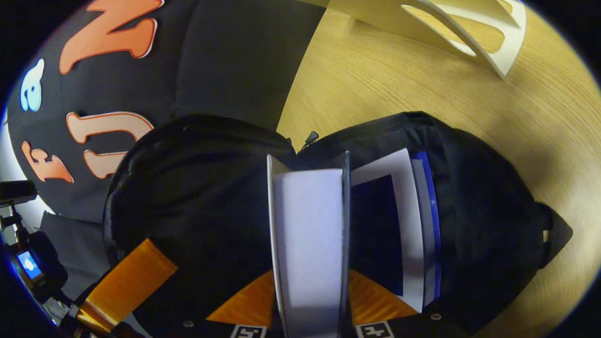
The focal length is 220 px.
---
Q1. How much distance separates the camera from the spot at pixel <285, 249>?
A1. 98 mm.

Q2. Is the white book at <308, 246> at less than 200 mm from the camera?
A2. Yes.

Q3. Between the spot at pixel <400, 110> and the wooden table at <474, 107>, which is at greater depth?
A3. The spot at pixel <400, 110>.

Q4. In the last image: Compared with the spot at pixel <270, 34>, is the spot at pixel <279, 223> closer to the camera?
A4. Yes.

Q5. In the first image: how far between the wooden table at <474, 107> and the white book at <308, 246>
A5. 194 mm.

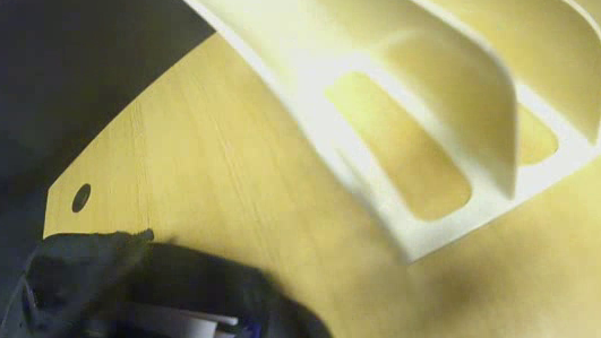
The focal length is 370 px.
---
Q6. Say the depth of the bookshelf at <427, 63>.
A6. 301 mm.

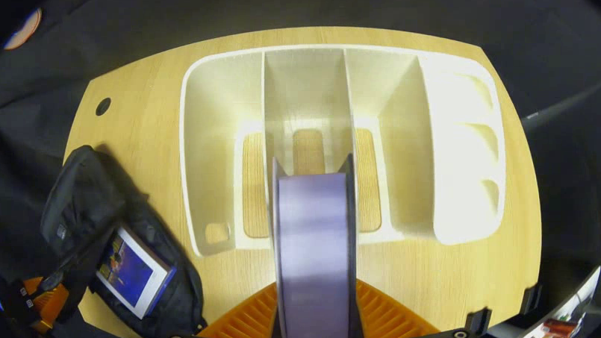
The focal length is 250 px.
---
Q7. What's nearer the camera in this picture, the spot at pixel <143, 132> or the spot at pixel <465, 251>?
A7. The spot at pixel <465, 251>.

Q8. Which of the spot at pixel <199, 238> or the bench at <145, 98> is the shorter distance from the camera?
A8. The spot at pixel <199, 238>.

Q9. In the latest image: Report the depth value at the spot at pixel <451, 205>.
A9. 203 mm.

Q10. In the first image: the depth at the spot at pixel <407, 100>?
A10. 219 mm.

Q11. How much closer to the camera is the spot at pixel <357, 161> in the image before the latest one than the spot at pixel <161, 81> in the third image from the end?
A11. 111 mm.

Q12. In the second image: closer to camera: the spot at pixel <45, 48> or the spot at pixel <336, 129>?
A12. The spot at pixel <336, 129>.

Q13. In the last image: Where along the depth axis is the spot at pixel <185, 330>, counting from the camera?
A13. 282 mm.

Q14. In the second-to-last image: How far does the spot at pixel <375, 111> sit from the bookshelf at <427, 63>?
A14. 76 mm.

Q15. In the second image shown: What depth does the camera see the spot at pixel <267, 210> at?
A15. 304 mm.

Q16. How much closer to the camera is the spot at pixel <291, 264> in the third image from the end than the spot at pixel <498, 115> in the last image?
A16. 100 mm.

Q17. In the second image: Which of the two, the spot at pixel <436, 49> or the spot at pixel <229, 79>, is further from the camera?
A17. The spot at pixel <229, 79>.

